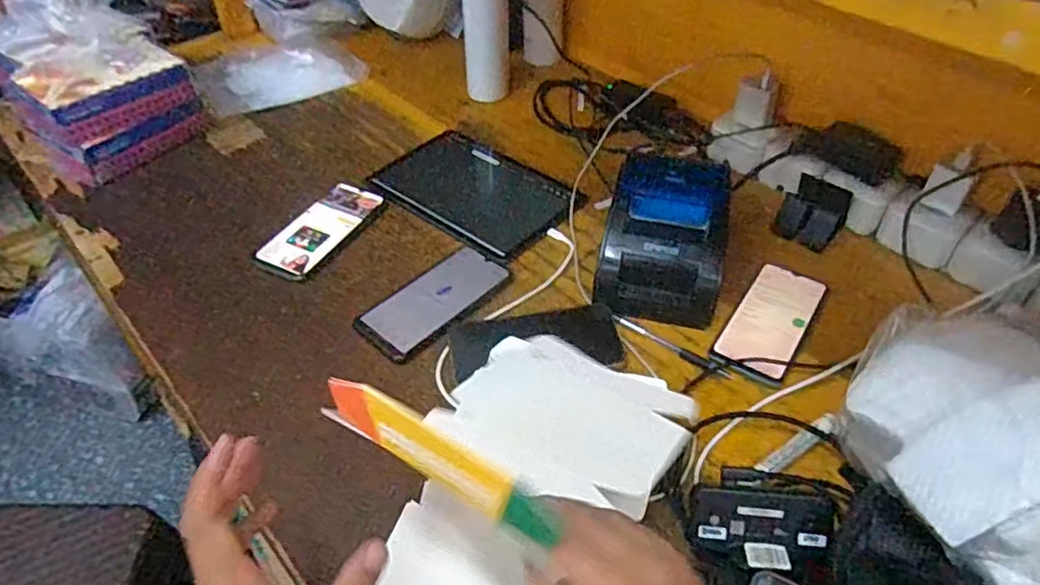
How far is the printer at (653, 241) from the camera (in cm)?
69.7
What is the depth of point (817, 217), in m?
0.752
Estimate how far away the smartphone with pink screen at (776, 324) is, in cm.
68.9
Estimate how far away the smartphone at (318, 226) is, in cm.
79.3
